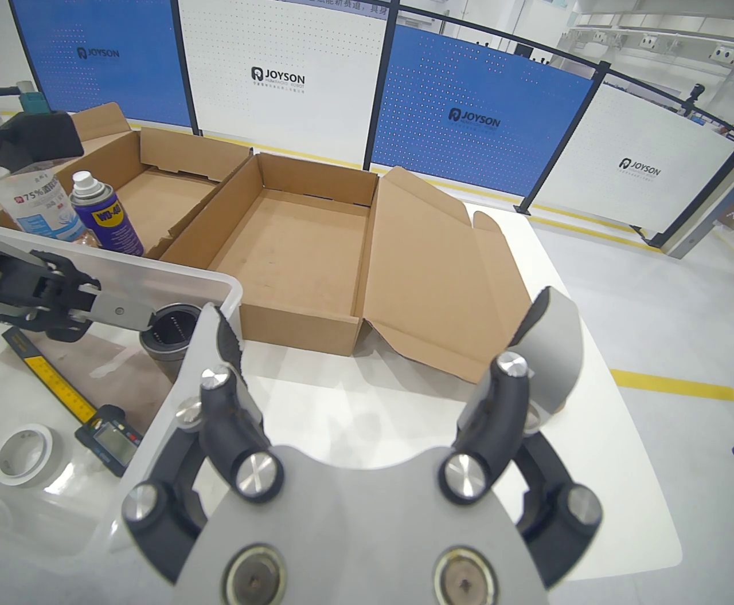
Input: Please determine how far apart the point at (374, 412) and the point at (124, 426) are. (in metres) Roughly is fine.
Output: 0.2 meters
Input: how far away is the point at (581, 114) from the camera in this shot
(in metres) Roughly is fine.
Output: 1.9 meters
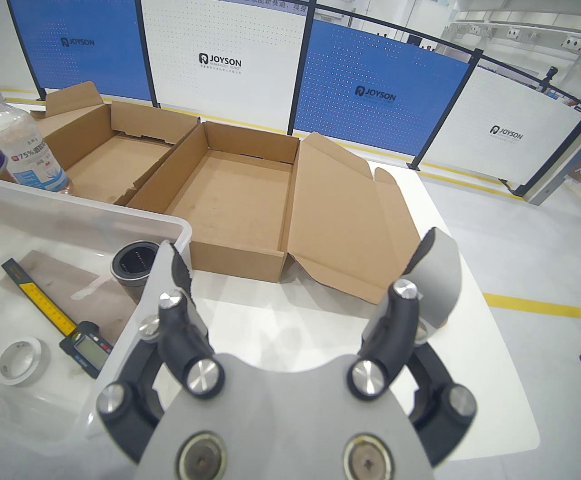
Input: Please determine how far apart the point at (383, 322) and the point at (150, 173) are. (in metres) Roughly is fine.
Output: 0.4 meters
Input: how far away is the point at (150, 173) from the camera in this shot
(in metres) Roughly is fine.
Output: 0.3 meters
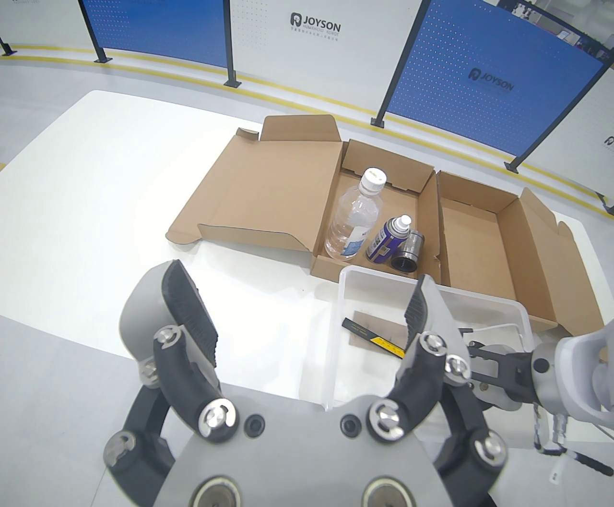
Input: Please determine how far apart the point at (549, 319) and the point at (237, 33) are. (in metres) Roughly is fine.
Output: 2.8 meters
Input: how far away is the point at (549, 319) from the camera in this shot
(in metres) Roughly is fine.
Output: 0.4 meters
